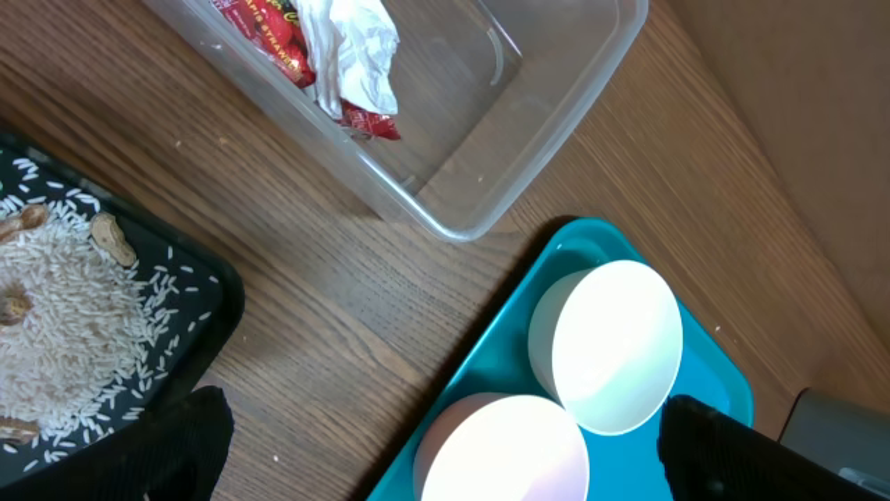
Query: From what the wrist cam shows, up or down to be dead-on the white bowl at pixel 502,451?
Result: Shift down.
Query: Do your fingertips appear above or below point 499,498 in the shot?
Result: The fingertips appear above point 499,498 in the shot.
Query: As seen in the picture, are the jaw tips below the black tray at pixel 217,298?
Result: Yes.
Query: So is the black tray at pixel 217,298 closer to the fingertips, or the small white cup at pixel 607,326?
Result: My pick is the black tray.
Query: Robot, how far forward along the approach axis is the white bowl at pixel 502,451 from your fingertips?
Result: Still 14.1 cm.
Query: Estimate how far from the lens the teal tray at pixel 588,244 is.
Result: Roughly 35.0 cm.
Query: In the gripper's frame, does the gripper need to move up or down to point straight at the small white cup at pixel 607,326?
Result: You'd move down.
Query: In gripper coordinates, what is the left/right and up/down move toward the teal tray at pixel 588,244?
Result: The gripper should go 11.0 cm right and 7.7 cm down.
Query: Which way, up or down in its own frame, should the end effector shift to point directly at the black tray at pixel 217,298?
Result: The gripper should go down.
